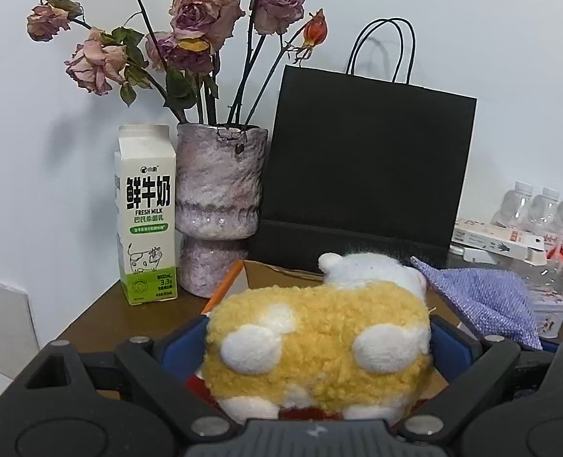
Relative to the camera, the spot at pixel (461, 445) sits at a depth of 4.9 cm.
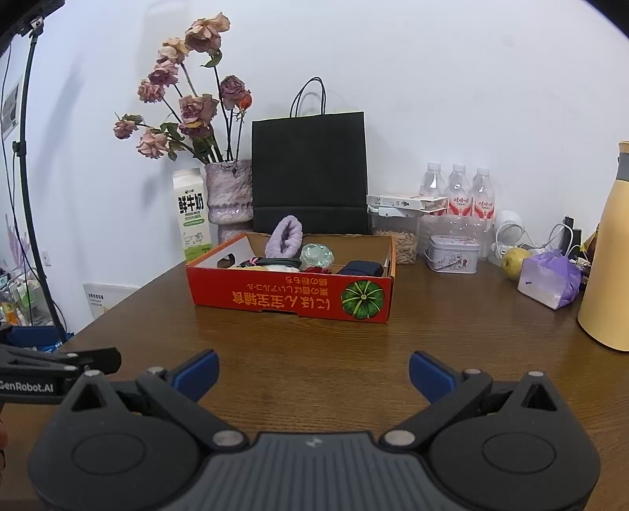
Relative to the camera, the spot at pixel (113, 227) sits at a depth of 87.6 cm.
